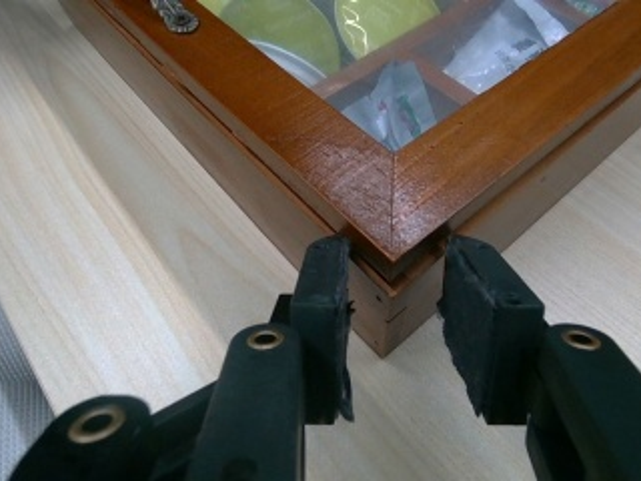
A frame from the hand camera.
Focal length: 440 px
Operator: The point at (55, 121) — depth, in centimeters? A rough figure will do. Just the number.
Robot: 22
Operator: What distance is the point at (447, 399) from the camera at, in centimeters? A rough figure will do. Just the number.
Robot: 13
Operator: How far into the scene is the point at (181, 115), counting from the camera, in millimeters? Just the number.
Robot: 167
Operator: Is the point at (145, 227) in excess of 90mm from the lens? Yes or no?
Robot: yes
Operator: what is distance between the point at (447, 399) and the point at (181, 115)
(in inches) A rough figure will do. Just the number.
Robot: 5
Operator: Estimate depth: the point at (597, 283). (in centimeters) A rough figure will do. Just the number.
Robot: 15
